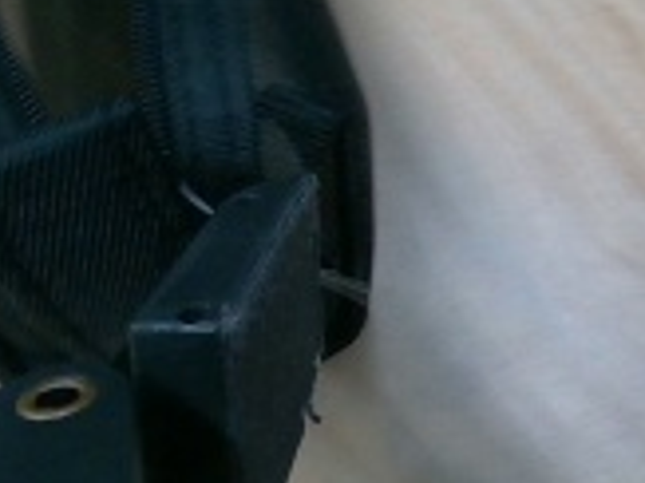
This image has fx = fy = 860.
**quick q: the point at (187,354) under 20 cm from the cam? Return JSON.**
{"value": true}

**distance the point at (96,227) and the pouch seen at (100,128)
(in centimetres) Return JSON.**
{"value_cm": 1.3}

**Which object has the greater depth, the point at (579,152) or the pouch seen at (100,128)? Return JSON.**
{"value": "point at (579,152)"}

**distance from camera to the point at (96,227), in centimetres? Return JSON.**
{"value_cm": 11.2}

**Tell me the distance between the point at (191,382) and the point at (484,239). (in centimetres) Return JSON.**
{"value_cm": 10.5}

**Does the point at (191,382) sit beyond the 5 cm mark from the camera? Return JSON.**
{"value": true}

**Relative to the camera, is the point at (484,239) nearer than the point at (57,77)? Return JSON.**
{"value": true}

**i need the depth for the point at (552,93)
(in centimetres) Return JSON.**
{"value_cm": 18.6}

